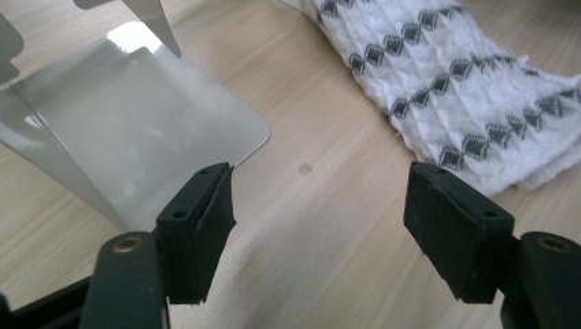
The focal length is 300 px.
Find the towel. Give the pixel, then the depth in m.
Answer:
[452, 88], 0.145 m

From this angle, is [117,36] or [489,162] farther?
[117,36]

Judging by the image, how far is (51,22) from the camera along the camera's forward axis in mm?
204

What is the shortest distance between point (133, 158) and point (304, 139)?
0.09m

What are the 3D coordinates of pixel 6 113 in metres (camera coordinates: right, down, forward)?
(-0.159, -0.029, 0.165)

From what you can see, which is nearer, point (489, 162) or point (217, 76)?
point (489, 162)

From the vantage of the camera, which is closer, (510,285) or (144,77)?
(510,285)

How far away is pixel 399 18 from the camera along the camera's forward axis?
0.550 ft

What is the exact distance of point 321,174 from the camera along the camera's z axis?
0.15 meters

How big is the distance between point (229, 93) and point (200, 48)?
0.152 ft

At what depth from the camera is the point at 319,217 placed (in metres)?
0.14

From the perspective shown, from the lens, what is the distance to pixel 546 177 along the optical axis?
0.470 ft

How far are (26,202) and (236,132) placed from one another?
0.10m

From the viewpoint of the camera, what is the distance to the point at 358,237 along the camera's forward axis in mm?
135

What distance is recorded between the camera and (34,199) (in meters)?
0.14

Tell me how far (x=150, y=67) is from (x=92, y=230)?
0.10 metres

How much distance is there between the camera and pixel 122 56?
0.19 meters

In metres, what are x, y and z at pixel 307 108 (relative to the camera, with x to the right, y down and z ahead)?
(0.010, -0.032, 0.171)
